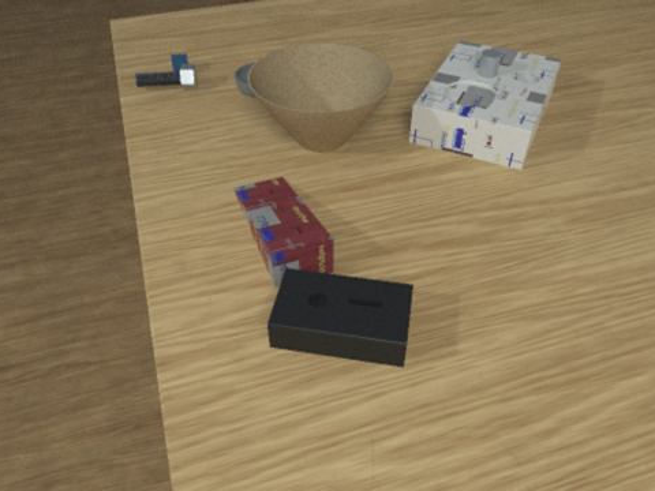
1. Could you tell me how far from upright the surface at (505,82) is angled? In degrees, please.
90°
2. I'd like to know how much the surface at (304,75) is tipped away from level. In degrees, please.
58°
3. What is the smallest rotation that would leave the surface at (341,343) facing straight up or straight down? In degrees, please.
90°
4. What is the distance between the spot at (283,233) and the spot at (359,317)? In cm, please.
10 centimetres
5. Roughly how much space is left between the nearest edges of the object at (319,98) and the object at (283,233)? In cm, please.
4 centimetres
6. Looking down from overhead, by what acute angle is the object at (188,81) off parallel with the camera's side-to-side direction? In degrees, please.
5°
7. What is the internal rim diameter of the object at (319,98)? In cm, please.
13 centimetres
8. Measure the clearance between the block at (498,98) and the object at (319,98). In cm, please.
3 centimetres
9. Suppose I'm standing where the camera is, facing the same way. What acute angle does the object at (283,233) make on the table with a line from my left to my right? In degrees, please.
69°
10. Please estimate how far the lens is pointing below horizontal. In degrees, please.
43°
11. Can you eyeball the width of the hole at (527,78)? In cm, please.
2 centimetres
